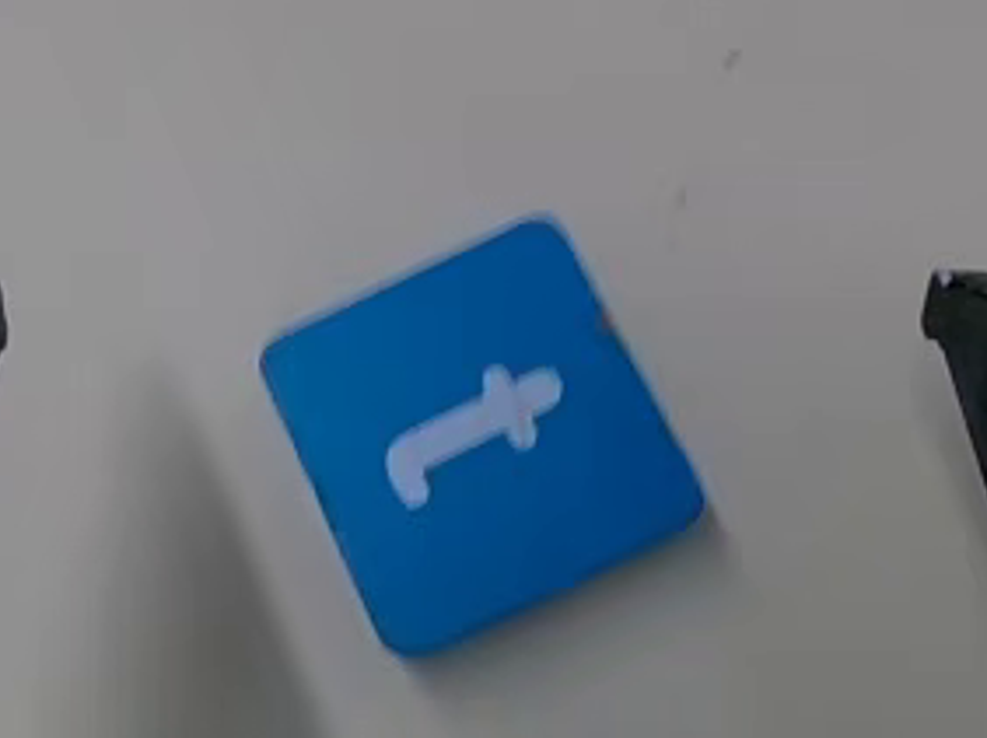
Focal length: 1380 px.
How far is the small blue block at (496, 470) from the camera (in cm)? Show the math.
Real size ≈ 3.0 cm
Opposite edges: (407, 279), (554, 593)
Size in the image = sqrt((554 - 407)^2 + (593 - 279)^2) = 347 px
Depth = focal length * real size / size in the image = 1380 * 3.0 / 347 = 11.9 cm
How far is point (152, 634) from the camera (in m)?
0.127
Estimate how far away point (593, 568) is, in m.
0.117
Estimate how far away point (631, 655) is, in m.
0.121
